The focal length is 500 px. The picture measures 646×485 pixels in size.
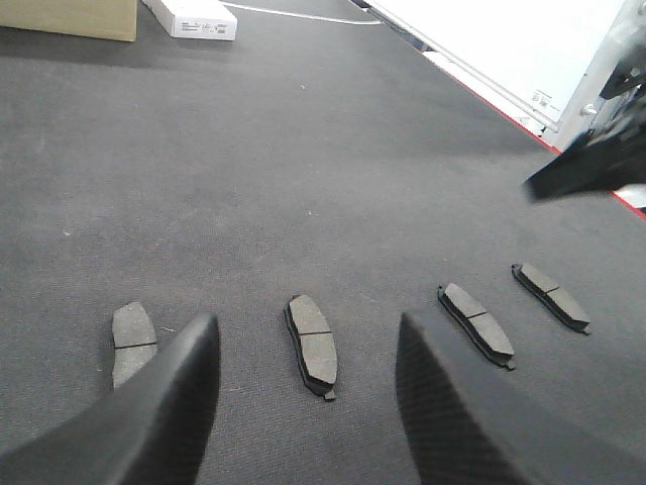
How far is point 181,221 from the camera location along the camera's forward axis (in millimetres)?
562

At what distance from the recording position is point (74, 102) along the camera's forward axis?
28.28 inches

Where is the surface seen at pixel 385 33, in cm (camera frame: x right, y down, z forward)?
(21.6, -54.2, 144.2)

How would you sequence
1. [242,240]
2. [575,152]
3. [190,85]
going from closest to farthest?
1. [575,152]
2. [242,240]
3. [190,85]

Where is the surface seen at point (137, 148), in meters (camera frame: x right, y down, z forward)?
(-0.228, -0.097, 0.662)

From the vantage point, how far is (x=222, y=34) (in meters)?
1.06

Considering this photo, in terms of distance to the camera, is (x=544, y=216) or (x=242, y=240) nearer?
(x=242, y=240)

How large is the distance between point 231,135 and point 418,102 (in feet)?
1.59

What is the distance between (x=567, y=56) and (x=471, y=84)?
0.842 feet

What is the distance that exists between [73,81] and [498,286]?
0.68 metres

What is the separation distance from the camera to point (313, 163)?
74.2 centimetres

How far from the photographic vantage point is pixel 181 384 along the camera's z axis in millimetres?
92

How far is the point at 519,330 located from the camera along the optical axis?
55.3 centimetres

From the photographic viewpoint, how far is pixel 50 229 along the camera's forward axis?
1.660 ft

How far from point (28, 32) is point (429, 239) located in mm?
767

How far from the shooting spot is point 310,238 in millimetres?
594

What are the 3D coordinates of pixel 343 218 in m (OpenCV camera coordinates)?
(0.044, -0.003, 0.644)

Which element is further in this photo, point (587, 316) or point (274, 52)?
point (274, 52)

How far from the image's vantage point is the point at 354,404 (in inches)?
16.83

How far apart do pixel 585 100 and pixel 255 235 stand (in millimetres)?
805

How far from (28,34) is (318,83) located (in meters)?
0.53

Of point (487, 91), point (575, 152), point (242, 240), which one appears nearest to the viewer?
point (575, 152)

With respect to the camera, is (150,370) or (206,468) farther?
(206,468)
